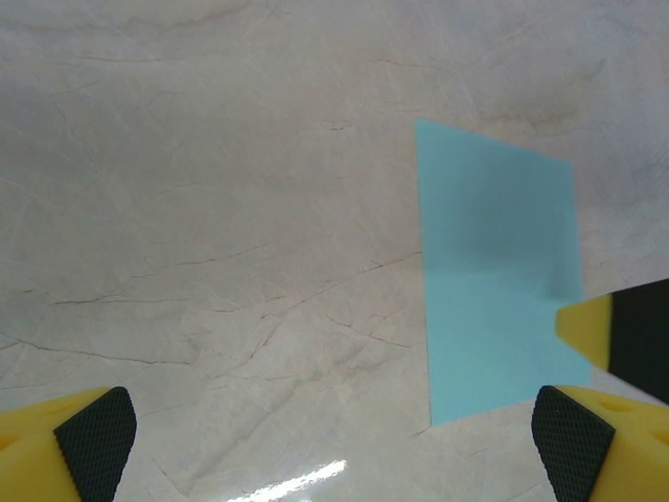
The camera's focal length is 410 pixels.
**Question:** Say the depth of the paper seen at (491, 272).
**Answer:** about 28.8 cm

**Question:** Determine whether point (58, 420) is positioned farther from the camera than point (291, 54).
**Answer:** nope

**Question:** Which of point (628, 446) and point (640, 221) is the camera farther from?
**Answer:** point (640, 221)

